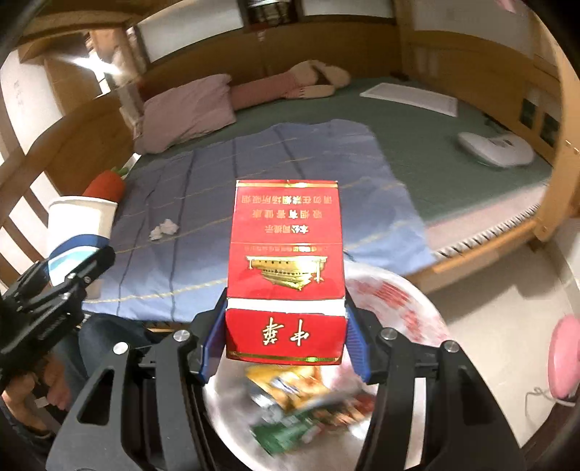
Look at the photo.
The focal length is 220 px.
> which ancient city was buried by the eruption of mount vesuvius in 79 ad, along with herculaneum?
pompeii
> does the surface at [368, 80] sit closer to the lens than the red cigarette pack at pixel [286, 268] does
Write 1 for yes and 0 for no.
0
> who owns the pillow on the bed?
can't tell from the photo
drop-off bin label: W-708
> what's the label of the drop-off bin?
W-708
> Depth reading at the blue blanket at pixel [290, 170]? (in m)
~0.554 m
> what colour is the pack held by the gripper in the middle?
the pack is mostly red with some gold on it.
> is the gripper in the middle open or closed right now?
it's closed around the pack it's holding.
